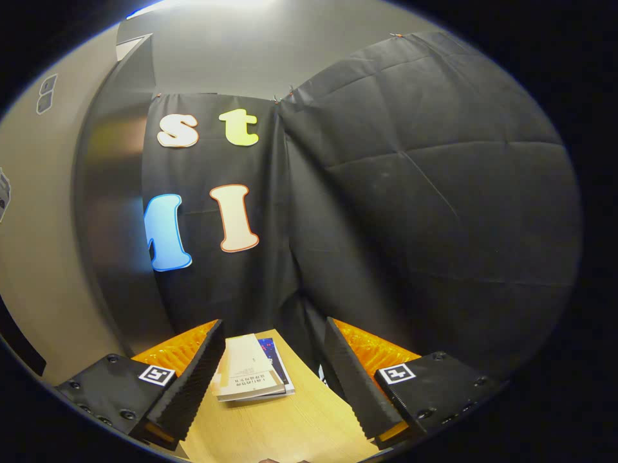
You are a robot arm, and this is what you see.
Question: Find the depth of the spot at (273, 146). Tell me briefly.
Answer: Roughly 965 millimetres from the viewpoint.

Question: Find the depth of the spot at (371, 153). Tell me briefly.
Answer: Roughly 585 millimetres from the viewpoint.

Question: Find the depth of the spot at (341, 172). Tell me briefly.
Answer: Roughly 691 millimetres from the viewpoint.

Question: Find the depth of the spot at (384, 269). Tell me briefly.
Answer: Roughly 607 millimetres from the viewpoint.

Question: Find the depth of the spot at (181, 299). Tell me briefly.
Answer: Roughly 617 millimetres from the viewpoint.

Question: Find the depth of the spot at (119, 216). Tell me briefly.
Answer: Roughly 253 millimetres from the viewpoint.

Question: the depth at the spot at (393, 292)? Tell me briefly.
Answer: Approximately 584 millimetres.

